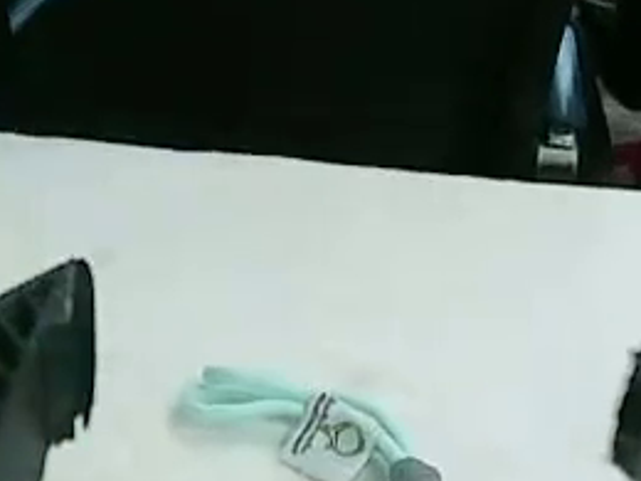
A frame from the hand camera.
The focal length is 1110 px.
**How far does the camera sit from the surface at column 457, row 23?**
The depth is 31.1 in.

**What's the range from the camera to the surface at column 410, row 363?**
About 18.2 in.

**What's the distance to the surface at column 102, row 186 from the camera position?**
It's 21.2 in away.

**I want to know how far the surface at column 178, row 415 is from the camera.**
Roughly 16.8 in from the viewpoint.

**How far away does the surface at column 210, row 181 sit from the point where this was shot?**
Estimated at 21.6 in.

**what is distance of the surface at column 375, row 235 to the camera**
About 20.8 in.

**What's the spatial distance between the surface at column 102, row 186 and the surface at column 457, row 23?**
roughly 13.6 in

**Checking: how far is the surface at column 457, row 208 from my camera right now?**
Estimated at 21.7 in.

